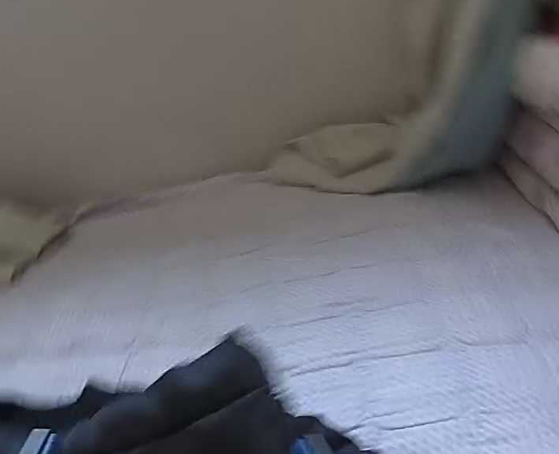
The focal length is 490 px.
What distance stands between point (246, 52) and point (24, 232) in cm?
46.7

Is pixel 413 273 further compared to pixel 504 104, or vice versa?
pixel 504 104

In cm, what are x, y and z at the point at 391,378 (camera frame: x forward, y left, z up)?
(34.6, -8.8, -10.9)

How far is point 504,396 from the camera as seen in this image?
30.4 centimetres

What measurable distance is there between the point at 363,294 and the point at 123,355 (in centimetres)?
24.0

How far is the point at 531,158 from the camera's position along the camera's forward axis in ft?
1.800

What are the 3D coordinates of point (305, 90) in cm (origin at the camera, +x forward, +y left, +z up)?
(78.6, -5.0, 22.6)

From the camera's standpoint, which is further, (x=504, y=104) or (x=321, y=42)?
(x=321, y=42)

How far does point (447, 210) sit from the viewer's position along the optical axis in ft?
1.849

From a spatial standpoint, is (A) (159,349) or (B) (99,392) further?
(A) (159,349)

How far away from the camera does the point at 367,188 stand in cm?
65.6

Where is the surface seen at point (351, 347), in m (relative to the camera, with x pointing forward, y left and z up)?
(0.389, -0.061, -0.096)

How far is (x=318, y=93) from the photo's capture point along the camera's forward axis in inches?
31.05

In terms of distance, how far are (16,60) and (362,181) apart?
1.965 ft

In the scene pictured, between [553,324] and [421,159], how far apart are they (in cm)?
30.5

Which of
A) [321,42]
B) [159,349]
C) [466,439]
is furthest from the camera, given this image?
[321,42]

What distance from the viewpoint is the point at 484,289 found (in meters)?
0.420

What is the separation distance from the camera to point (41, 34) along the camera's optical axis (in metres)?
0.708

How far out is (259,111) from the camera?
79.7 cm

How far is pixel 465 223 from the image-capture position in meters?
0.531

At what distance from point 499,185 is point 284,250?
30.7cm

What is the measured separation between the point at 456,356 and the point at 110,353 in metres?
0.325

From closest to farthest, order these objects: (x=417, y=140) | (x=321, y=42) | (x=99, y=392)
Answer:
(x=99, y=392) < (x=417, y=140) < (x=321, y=42)
